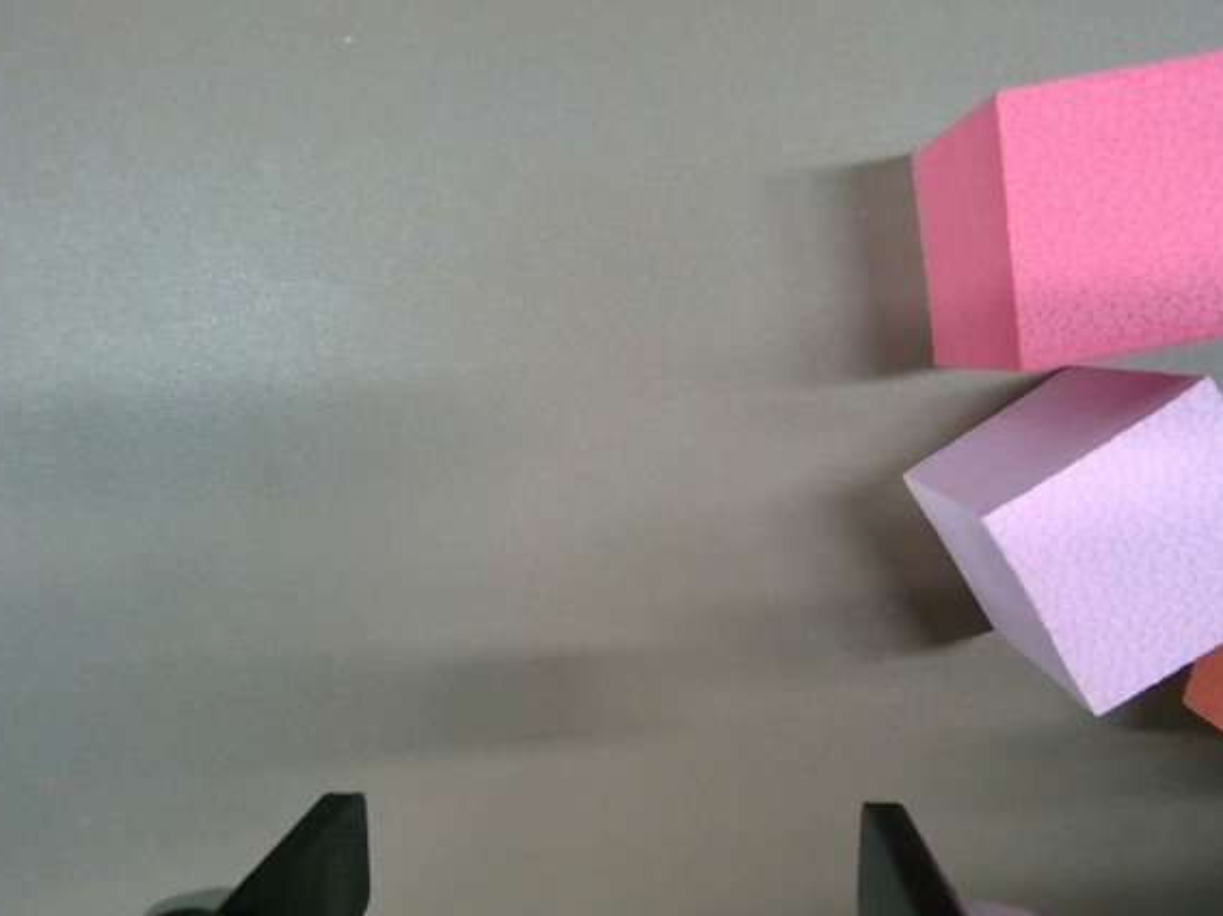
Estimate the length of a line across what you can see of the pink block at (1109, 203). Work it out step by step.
Real size ≈ 5.8 cm
Endpoints: (1087, 75), (1135, 347)
Size in the image = sqrt((1135 - 1087)^2 + (347 - 75)^2) = 276 px
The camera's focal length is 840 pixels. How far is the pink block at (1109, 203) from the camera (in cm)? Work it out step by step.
Distance = focal length * real size / size in the image = 840 * 5.8 / 276 = 17.7 cm
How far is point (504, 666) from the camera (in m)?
0.263
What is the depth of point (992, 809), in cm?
27.7
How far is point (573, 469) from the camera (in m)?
0.249
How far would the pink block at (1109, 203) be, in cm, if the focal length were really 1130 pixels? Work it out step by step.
Distance = focal length * real size / size in the image = 1130 * 5.8 / 276 = 23.7 cm
